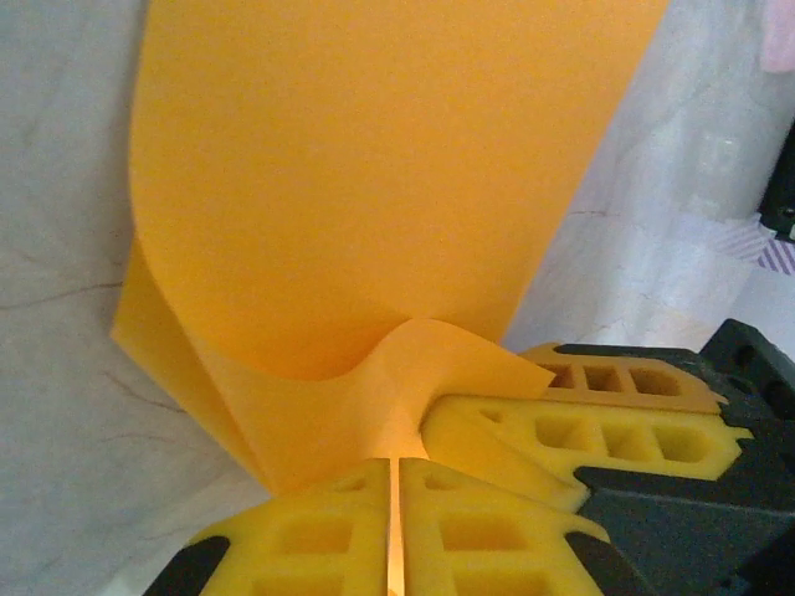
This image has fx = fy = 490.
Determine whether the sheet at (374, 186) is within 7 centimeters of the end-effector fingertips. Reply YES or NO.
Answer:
YES
